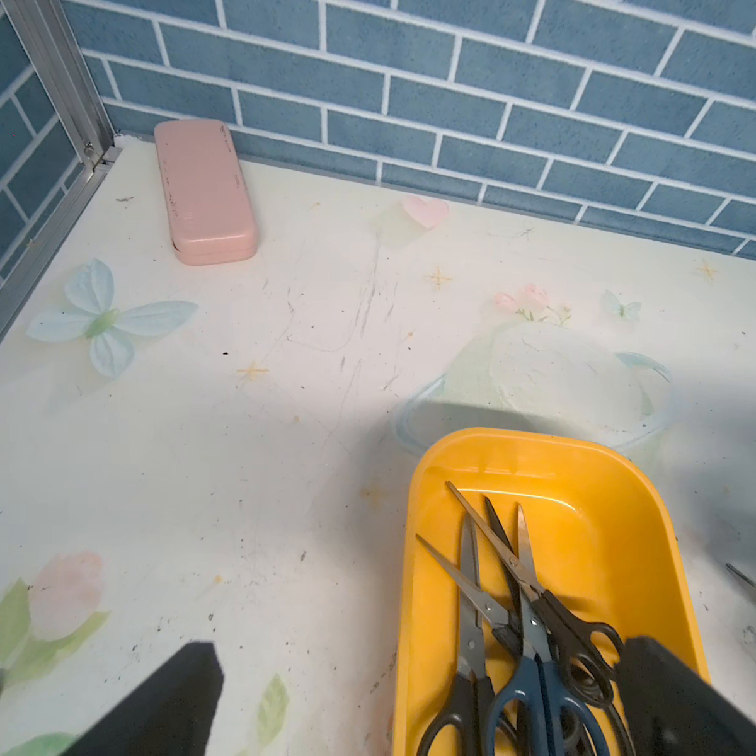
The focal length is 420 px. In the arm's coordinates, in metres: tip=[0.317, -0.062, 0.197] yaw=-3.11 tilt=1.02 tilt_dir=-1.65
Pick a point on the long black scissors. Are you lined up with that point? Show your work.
Long black scissors: pixel (588, 675)
Spot straight below the gripper: (360, 660)
Error right in the picture ≈ 0.136 m
Error up in the picture ≈ -0.007 m
Picture right, in the arm's axes = (cos(yaw), sin(yaw)) = (cos(-3.11), sin(-3.11)) = (-1.000, -0.032)
Picture up, in the arm's axes = (-sin(yaw), cos(yaw)) = (0.032, -1.000)
Move = error right × picture right + error up × picture up = 0.136 × (-1.000, -0.032) + (-0.007) × (0.032, -1.000) = (-0.136, 0.003) m
New position = tip + move = (0.317, -0.062) + (-0.136, 0.003) = (0.181, -0.059) m
Distance to move = √((-0.136)² + 0.003²) = 0.136 m
Lined up (within 0.02 m)? 0.136 ≥ 0.02, so no
